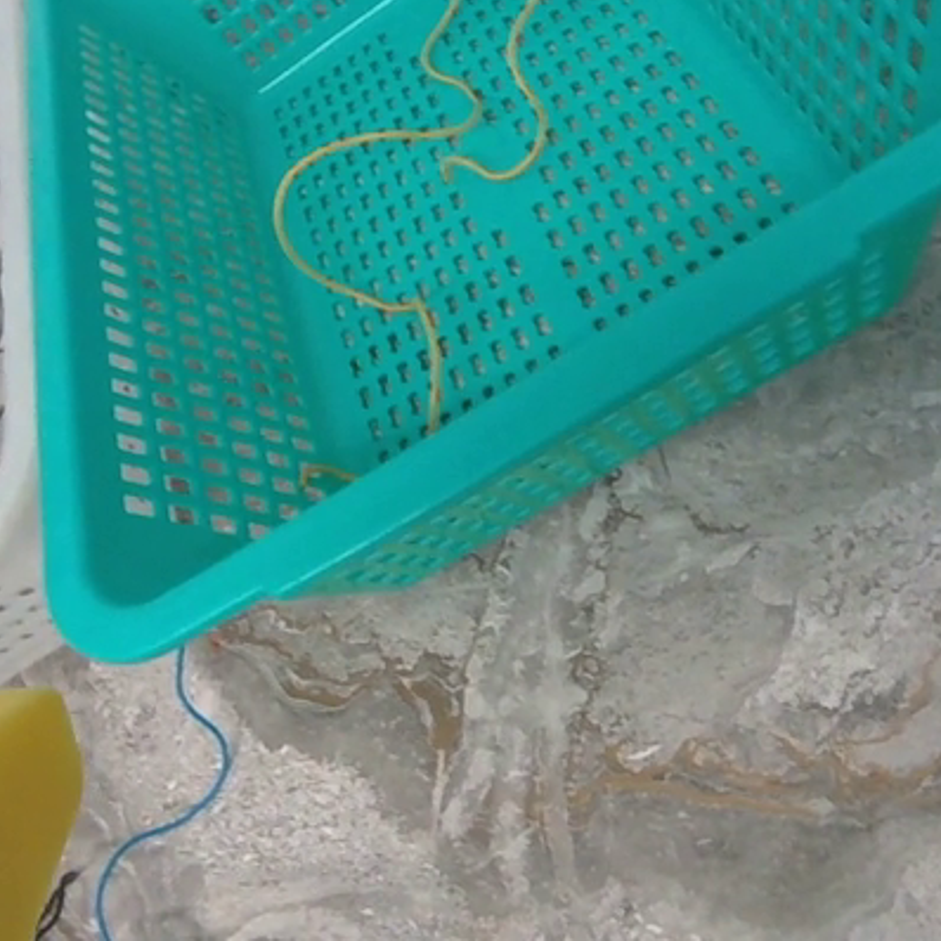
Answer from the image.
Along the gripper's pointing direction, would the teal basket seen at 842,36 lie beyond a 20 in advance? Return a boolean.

False

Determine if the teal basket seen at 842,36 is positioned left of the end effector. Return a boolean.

False

